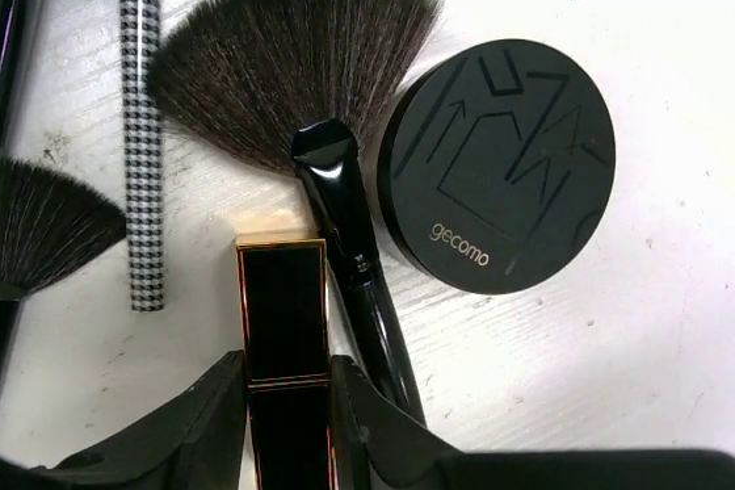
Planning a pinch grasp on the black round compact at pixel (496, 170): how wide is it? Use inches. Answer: About 2.5 in across.
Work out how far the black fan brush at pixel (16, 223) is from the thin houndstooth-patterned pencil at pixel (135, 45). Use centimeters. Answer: About 5.3 cm apart.
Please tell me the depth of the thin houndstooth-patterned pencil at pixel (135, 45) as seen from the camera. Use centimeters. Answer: I'd estimate 12.6 cm.
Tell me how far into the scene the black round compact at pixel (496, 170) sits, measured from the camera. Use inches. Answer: 4.9 in from the camera.
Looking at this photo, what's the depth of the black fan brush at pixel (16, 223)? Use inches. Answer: I'd say 5.0 in.
